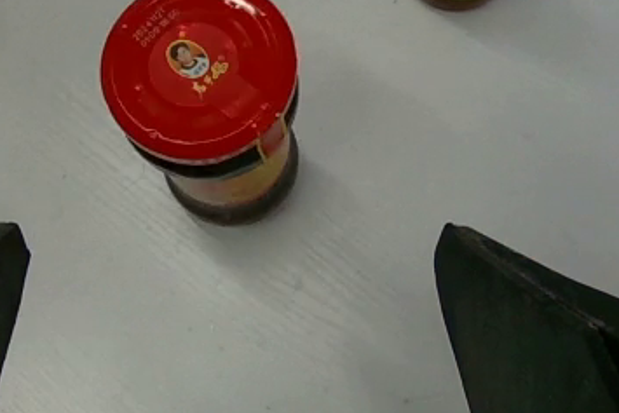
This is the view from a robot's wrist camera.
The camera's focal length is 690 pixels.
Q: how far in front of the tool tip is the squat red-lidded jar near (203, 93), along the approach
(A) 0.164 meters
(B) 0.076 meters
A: B
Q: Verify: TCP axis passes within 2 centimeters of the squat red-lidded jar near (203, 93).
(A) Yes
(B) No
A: B
